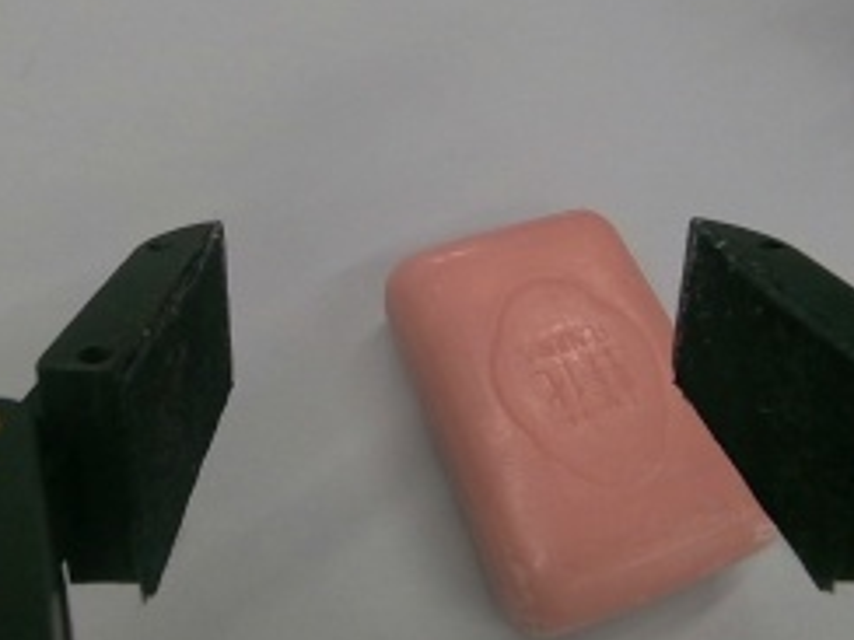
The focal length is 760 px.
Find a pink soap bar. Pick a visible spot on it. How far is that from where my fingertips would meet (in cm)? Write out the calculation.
Where the fingertips would meet: pixel (439, 281), depth ≈ 11.4 cm
Pink soap bar: pixel (607, 505), depth ≈ 13.5 cm
Ahead = object depth - fingertip depth = 13.5 - 11.4 = 2.1 cm
Right of the fingertips ≈ 3.2 cm
Down from the fingertips ≈ 4.1 cm
Distance = sqrt(ahead^2 + right^2 + down^2) = sqrt(2.1^2 + 3.2^2 + 4.1^2) = 5.6 cm
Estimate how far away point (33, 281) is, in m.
0.185
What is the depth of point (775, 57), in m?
0.234
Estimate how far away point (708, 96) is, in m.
0.224
